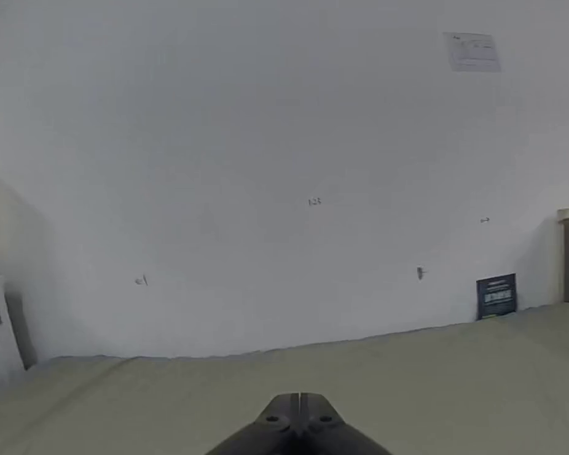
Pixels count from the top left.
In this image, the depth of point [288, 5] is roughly 112.1 centimeters.
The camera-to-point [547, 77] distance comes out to 107.7 centimeters.
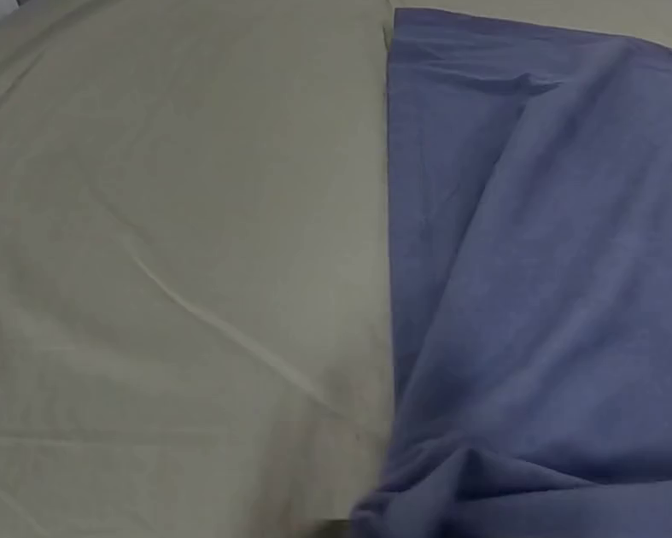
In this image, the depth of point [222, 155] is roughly 30.8 centimeters.
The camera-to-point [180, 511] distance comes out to 15.9 centimeters.
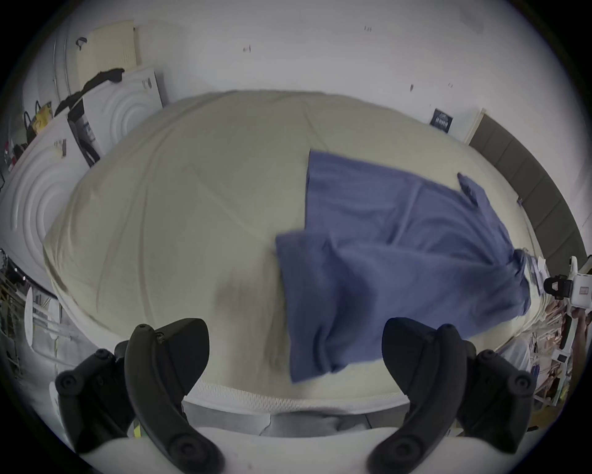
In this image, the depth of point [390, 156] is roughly 40.8 centimeters.
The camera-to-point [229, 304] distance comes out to 18.6 centimeters.
